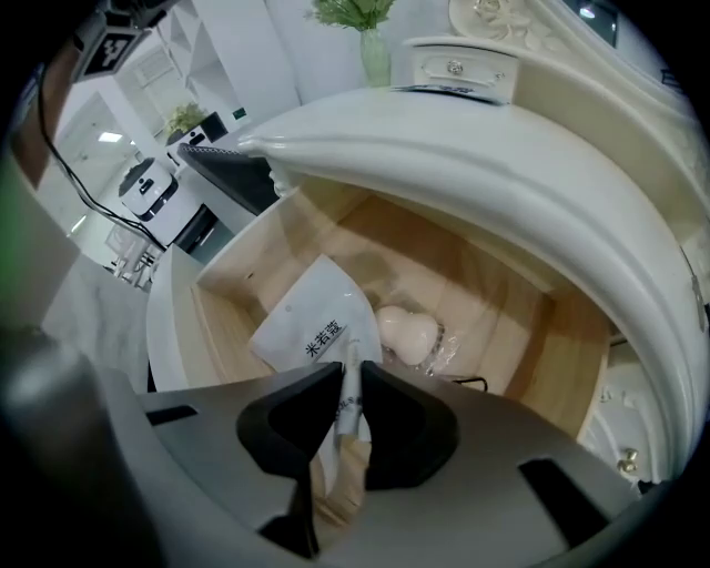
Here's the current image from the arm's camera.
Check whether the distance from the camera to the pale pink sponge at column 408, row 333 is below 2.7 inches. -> no
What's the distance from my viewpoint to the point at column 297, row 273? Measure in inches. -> 7.9 inches
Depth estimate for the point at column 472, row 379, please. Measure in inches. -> 4.8 inches
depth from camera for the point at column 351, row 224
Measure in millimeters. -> 216 millimeters
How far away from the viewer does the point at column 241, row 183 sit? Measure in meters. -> 0.281 meters
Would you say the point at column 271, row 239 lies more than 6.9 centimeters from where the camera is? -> yes
